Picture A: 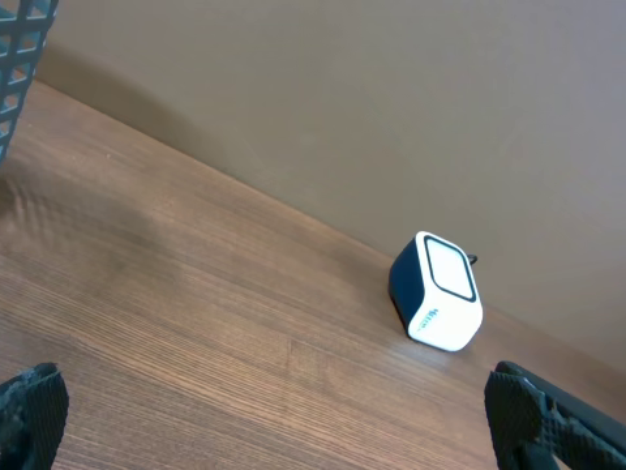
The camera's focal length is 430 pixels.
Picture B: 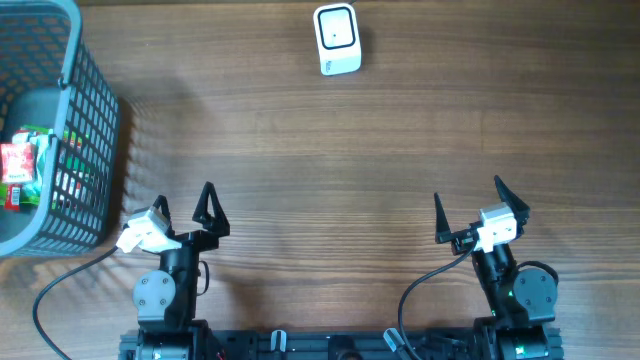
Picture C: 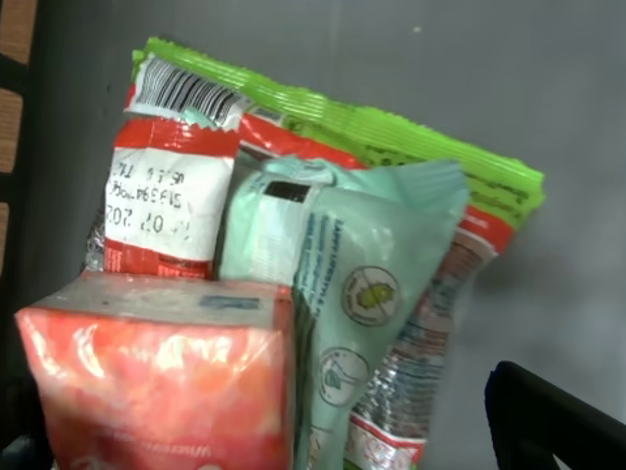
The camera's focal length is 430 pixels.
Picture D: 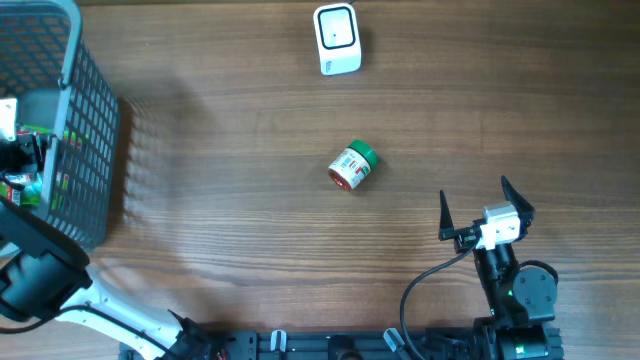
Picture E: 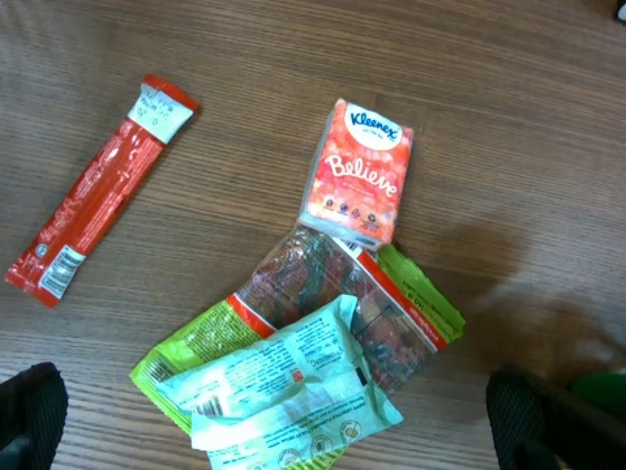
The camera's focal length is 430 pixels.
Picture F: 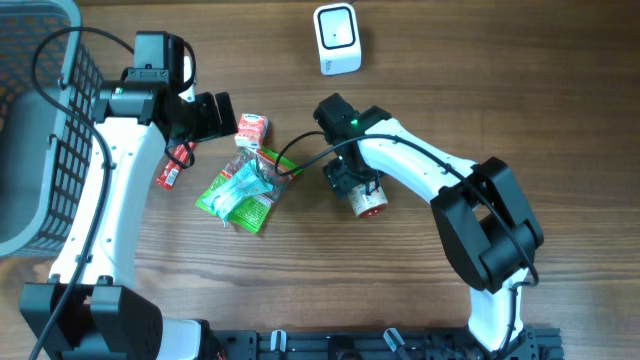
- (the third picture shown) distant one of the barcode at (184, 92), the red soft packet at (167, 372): The barcode.
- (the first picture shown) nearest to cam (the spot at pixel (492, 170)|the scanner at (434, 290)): The scanner at (434, 290).
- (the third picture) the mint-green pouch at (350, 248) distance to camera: 9 cm.
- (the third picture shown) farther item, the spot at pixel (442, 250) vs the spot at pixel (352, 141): The spot at pixel (352, 141).
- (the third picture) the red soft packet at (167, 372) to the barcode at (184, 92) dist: 9 cm.
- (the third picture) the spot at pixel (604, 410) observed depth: 15 cm.
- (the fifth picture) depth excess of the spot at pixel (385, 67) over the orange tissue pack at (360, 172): 4 cm.
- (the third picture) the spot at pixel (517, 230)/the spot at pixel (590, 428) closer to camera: The spot at pixel (590, 428).
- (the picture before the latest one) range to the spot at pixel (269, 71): 26 cm.
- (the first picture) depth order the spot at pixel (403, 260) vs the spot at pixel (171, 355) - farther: The spot at pixel (403, 260).
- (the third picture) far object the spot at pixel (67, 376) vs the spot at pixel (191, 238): The spot at pixel (191, 238).
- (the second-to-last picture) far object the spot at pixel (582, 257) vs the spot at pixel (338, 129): The spot at pixel (582, 257).
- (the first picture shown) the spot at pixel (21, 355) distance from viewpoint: 24 cm.
